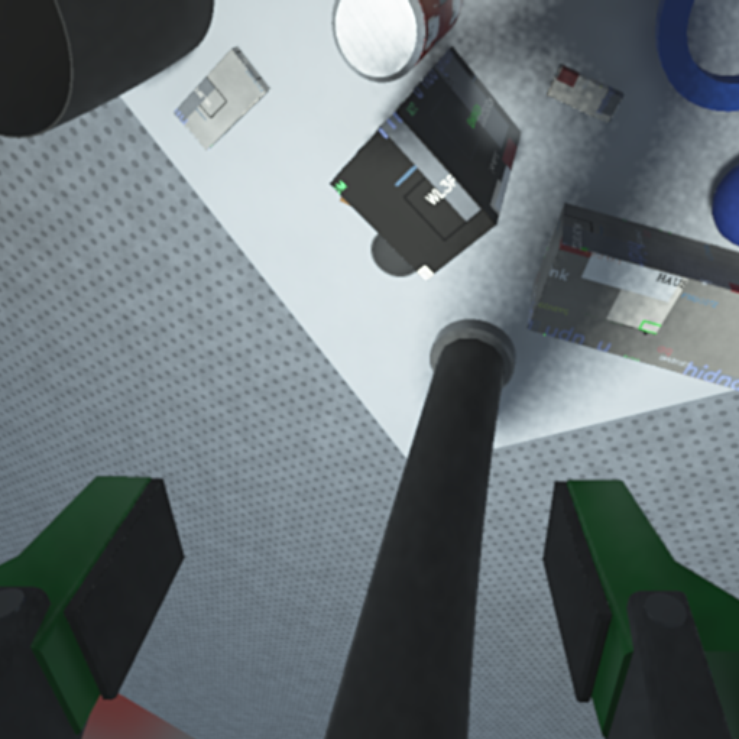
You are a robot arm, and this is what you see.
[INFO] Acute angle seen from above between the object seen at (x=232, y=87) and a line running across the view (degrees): 41°
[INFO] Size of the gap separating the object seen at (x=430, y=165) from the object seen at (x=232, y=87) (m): 0.109 m
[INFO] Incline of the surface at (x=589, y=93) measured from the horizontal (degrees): 0°
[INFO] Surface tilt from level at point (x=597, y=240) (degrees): 90°
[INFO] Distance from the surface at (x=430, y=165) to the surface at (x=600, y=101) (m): 0.185 m
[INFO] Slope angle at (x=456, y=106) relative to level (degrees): 90°
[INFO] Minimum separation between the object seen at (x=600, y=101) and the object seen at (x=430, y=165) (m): 0.033 m
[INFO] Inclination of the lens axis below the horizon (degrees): 47°
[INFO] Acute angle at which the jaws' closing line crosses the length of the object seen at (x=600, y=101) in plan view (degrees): 19°
